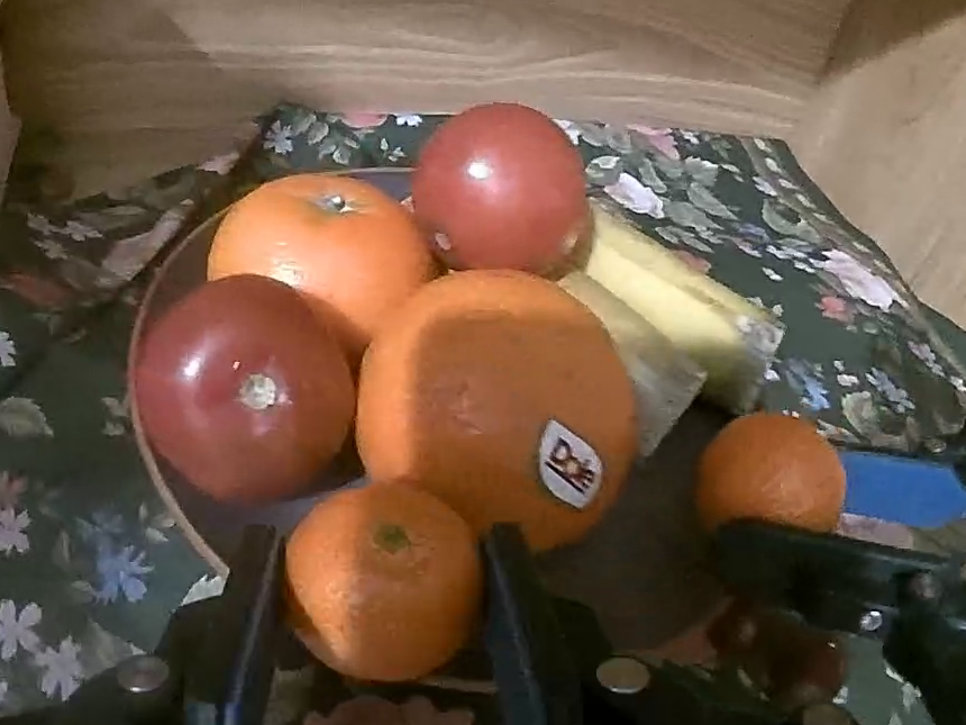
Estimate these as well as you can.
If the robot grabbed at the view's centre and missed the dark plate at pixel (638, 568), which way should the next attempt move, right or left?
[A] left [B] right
[B]
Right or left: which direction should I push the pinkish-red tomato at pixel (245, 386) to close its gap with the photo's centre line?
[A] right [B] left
[A]
